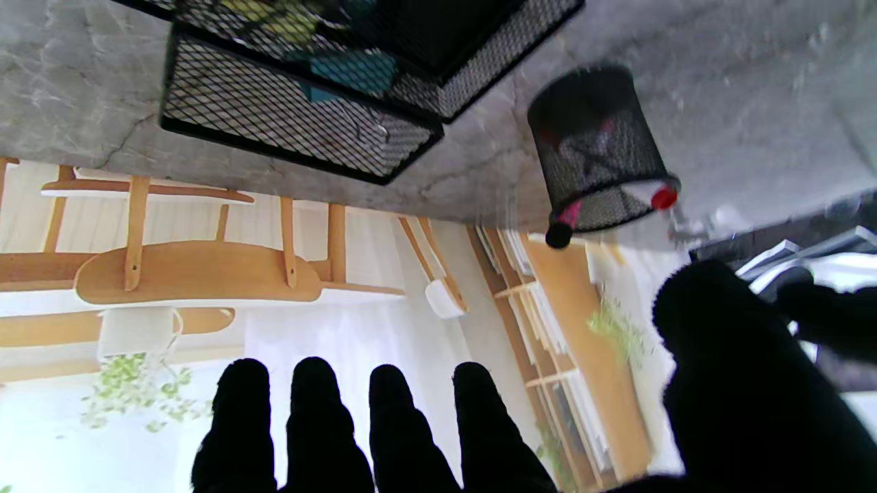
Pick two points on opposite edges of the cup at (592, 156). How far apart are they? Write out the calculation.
True size: about 12.7 cm
Edge pixels: (563, 75), (618, 225)
Apparent size = sqrt((618 - 563)^2 + (225 - 75)^2) = 160 px
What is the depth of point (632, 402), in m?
0.528
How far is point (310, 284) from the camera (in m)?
0.349
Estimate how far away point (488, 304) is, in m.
0.460
